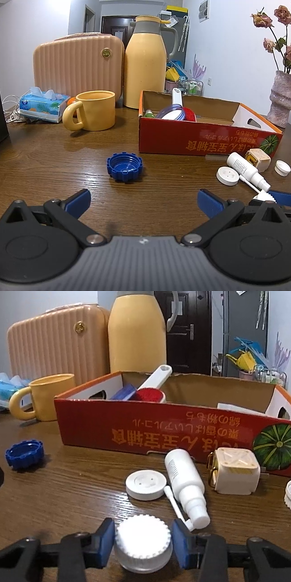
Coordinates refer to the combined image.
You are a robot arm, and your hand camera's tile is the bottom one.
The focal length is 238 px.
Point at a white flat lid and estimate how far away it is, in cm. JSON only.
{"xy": [145, 485], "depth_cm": 22.9}
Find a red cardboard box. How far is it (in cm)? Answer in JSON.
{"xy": [184, 432], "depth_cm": 26.1}
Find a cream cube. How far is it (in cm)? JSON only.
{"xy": [237, 473], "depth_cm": 21.2}
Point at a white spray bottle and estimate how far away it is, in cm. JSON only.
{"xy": [186, 483], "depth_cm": 20.2}
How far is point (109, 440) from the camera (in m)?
0.300
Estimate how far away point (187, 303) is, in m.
3.647
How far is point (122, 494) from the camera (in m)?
0.232
